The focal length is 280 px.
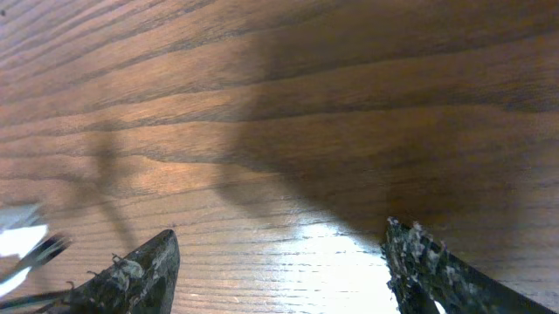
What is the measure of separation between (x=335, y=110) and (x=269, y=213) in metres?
0.05

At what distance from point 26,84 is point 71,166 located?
0.06 m

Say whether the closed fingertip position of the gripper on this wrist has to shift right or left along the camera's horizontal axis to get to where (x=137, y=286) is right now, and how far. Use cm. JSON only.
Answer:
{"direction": "left", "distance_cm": 3.5}

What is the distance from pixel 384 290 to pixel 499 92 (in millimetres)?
74

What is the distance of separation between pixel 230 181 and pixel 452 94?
85 mm

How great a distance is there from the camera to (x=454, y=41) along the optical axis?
0.08 meters

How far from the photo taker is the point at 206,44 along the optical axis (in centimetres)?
11.3

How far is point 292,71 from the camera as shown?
0.331 ft

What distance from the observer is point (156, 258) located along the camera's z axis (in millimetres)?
81

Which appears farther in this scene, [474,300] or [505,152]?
[505,152]

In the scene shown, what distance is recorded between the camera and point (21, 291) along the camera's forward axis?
0.674 ft

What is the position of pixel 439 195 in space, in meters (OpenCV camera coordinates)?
(0.051, 0.013, 0.089)

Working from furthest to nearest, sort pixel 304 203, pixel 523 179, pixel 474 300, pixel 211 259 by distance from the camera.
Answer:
pixel 211 259
pixel 304 203
pixel 523 179
pixel 474 300

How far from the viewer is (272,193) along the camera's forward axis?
4.41 inches

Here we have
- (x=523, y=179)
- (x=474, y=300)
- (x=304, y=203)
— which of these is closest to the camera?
(x=474, y=300)

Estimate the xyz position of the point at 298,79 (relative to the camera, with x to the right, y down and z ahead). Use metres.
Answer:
(0.008, -0.027, 0.101)

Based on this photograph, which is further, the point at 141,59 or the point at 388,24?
the point at 141,59

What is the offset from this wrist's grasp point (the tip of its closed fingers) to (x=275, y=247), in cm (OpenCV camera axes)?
(0.0, 0.3, 2.1)

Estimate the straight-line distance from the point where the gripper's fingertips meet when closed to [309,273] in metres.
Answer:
0.02

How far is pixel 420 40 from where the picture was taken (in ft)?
0.28

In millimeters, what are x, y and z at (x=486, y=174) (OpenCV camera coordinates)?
(62, 5, 83)

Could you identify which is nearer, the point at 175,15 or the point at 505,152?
the point at 505,152

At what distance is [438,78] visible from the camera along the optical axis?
0.08 m

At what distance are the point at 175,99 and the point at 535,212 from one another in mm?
132

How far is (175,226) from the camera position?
0.444 feet

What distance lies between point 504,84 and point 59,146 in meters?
0.20

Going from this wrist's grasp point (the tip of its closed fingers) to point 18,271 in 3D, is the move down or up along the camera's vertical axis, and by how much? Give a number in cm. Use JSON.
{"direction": "down", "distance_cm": 4.9}
